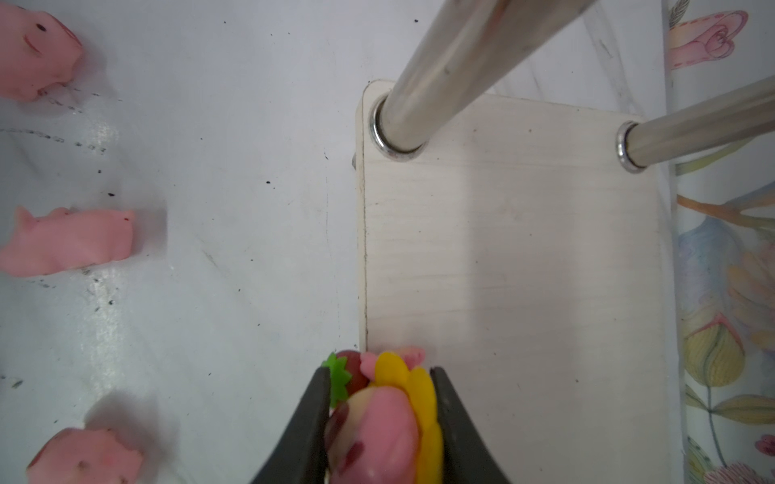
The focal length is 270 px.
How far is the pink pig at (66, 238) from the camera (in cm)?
11.9
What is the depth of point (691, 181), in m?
0.299
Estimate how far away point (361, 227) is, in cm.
12.7
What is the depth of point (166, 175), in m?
0.162
